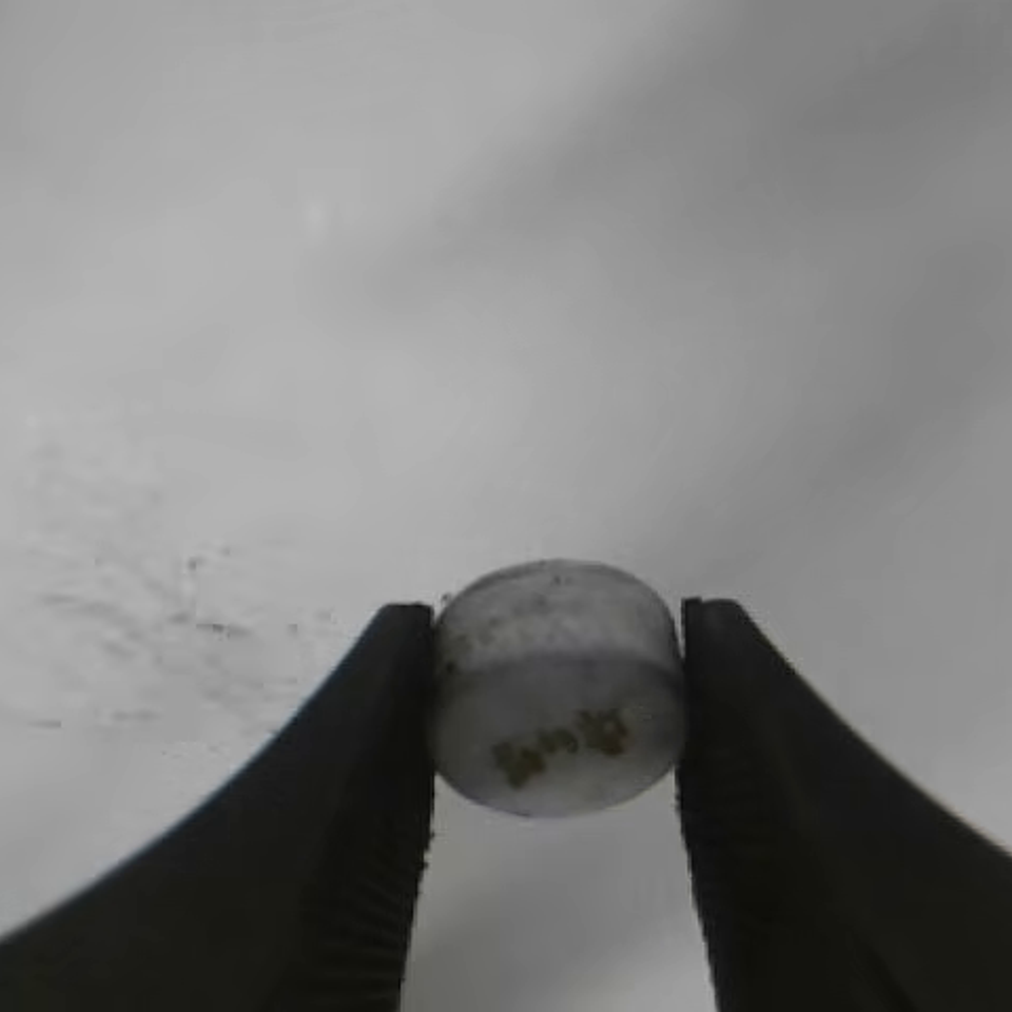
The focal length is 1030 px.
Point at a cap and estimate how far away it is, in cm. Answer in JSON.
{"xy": [557, 688], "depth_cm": 10.8}
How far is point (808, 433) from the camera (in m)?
0.257
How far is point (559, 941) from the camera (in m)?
0.306
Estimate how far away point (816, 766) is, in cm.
8.3
